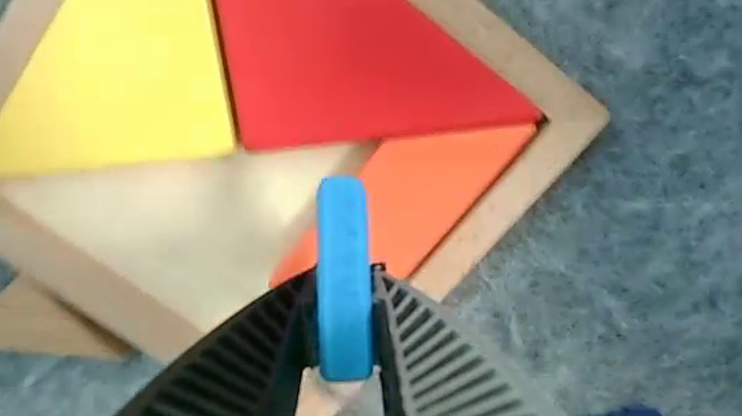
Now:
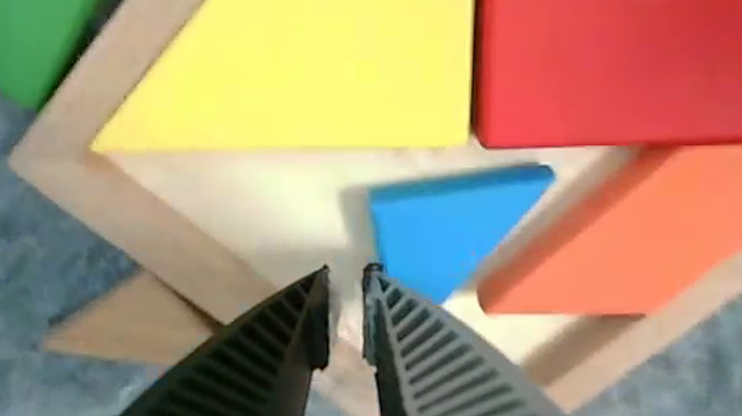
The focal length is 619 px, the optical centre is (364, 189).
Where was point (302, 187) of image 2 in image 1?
[136, 197]
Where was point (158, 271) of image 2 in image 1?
[29, 272]
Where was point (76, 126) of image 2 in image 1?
out of view
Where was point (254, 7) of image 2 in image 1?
[66, 59]
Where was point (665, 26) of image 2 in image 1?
[358, 47]
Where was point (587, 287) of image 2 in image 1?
hidden
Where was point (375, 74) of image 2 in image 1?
[160, 101]
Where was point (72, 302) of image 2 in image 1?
out of view
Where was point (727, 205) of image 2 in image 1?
[445, 180]
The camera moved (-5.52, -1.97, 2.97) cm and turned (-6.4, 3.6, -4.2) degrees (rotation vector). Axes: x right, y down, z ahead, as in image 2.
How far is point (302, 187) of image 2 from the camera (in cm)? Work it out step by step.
In image 1: (136, 197)
Lens distortion: small
Without the rotation = (136, 197) rotated by (6.4, -3.6, 4.2) degrees = (92, 108)
Parallax in x = 92 - 302 = -210 px
Pixels from centre = 92 - 364 = -272 px
Depth = (focal length × move right - pixels from centre × move ahead) / parallax = (619 × (-5.52) - (-272) × 2.97) / (-210) = (-3416.88 - (-807.84)) / (-210) = -2609.04 / (-210) = 12.4 cm
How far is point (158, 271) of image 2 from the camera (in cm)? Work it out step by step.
In image 1: (29, 272)
Lens distortion: small
Without the rotation = (29, 272) rotated by (6.4, -3.6, 4.2) degrees = (-24, 177)
Parallax in x = -24 - 158 = -182 px
Pixels from centre = -24 - 364 = -388 px
Depth = (focal length × move right - pixels from centre × move ahead) / parallax = (619 × (-5.52) - (-388) × 2.97) / (-182) = (-3416.88 - (-1152.36)) / (-182) = -2264.52 / (-182) = 12.4 cm
